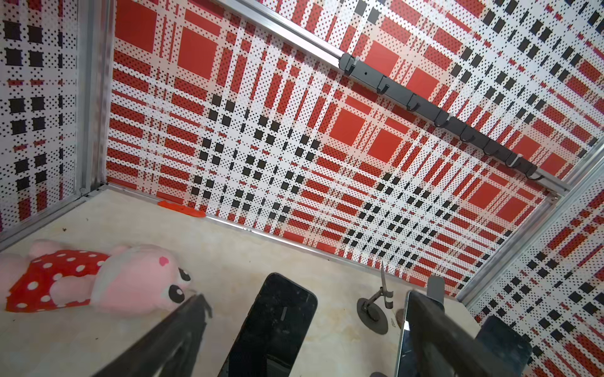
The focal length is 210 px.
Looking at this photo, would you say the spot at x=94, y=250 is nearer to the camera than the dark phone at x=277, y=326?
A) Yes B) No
B
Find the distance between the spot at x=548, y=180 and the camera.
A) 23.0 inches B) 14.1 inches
A
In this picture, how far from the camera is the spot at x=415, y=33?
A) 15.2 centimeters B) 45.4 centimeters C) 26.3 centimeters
B
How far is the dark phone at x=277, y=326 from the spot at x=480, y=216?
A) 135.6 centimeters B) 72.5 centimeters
B
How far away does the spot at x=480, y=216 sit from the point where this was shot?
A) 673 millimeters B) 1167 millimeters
A
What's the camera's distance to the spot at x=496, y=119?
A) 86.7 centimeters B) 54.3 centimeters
B
